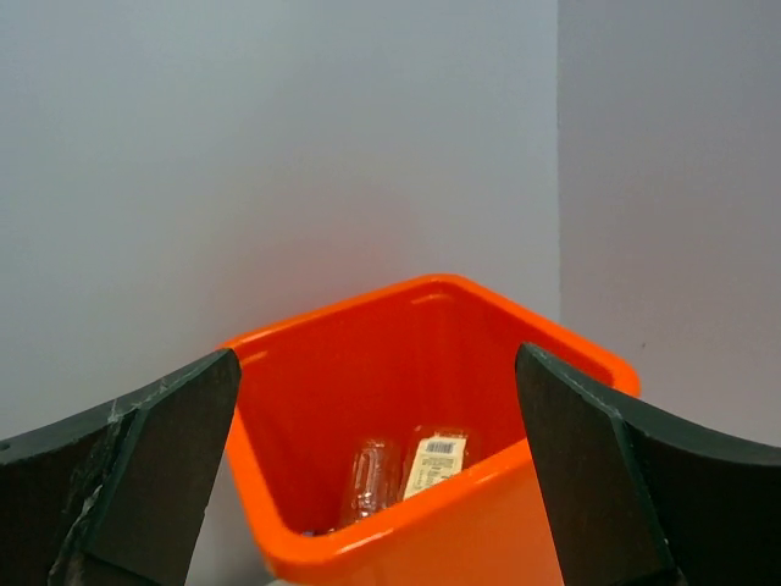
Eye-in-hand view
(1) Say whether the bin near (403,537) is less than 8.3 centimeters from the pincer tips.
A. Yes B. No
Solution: B.
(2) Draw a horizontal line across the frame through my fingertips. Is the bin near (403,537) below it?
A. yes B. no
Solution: A.
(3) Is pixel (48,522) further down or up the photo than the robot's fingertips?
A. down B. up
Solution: A.
